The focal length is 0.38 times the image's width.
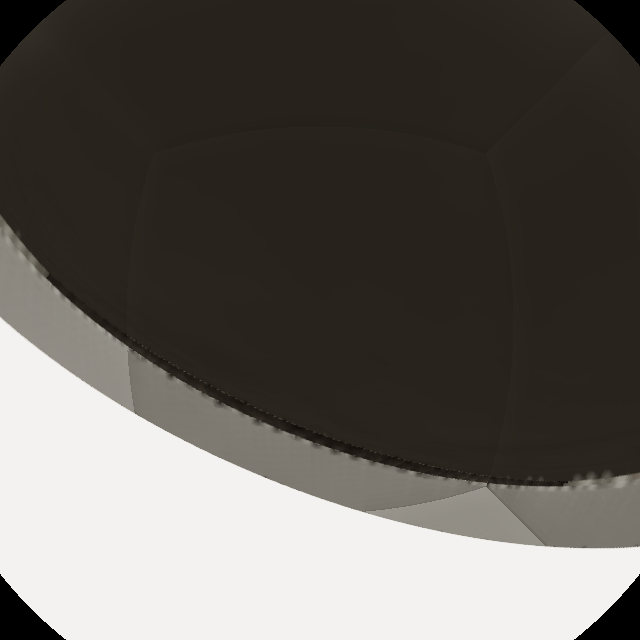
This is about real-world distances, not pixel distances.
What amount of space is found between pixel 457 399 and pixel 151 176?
29.5 centimetres

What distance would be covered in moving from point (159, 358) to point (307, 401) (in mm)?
1718

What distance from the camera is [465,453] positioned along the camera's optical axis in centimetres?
53.1

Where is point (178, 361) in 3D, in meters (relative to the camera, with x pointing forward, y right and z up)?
(1.070, -0.700, -0.205)

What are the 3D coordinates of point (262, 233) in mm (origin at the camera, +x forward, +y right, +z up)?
(112, -28, 42)

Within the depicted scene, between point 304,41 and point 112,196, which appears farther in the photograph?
point 112,196

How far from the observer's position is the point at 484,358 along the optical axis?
0.13 meters

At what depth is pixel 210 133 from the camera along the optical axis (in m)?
0.07

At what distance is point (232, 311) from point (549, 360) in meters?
0.25

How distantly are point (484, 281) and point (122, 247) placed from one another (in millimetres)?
293

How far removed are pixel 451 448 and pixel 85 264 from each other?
923mm

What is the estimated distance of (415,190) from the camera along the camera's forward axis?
0.223ft

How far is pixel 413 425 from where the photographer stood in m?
0.37

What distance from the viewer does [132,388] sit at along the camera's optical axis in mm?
22

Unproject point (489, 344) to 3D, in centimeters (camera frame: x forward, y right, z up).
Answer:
(11.8, 9.8, -1.4)

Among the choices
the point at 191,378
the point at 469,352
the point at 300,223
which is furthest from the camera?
the point at 191,378

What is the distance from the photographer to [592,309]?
0.206 feet

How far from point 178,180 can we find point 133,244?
125 mm

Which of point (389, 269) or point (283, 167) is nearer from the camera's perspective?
point (283, 167)

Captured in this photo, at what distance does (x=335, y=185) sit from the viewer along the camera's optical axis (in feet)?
0.26

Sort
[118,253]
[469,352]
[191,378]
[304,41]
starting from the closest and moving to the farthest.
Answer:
1. [304,41]
2. [469,352]
3. [118,253]
4. [191,378]

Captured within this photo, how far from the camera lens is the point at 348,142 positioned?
62mm
